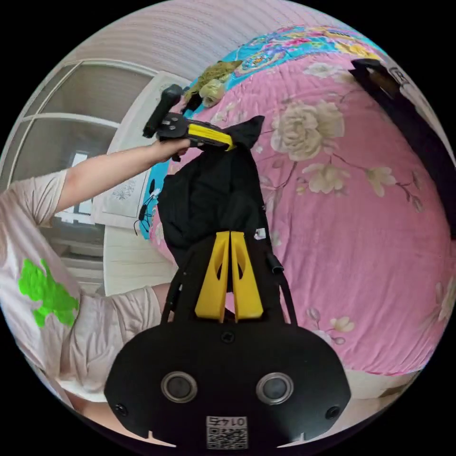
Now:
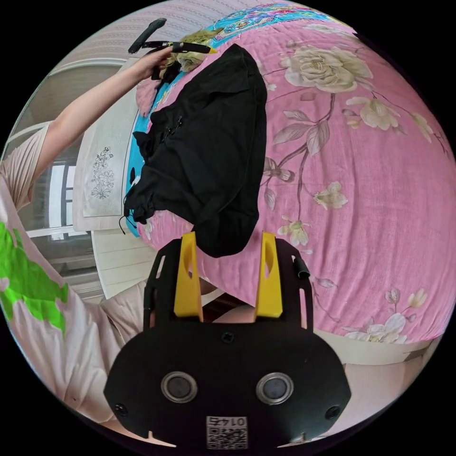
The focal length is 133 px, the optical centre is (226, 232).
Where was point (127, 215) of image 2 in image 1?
[141, 219]
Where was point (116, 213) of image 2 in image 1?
[132, 215]
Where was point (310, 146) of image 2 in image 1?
[268, 205]
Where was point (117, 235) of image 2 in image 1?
[129, 234]
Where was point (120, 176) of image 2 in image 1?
[141, 184]
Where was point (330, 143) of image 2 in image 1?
[280, 204]
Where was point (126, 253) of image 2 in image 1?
[133, 251]
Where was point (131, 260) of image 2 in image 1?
[136, 258]
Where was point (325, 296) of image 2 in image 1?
hidden
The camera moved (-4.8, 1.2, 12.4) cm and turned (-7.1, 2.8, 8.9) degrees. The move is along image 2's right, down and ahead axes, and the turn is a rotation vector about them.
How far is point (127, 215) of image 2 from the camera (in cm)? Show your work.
Match in image 1: (141, 219)
Lens distortion: too large to triangulate
Depth by eye ~ 86.4 cm
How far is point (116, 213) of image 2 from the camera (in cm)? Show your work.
Match in image 1: (132, 215)
Lens distortion: too large to triangulate
Depth by eye ~ 87.5 cm
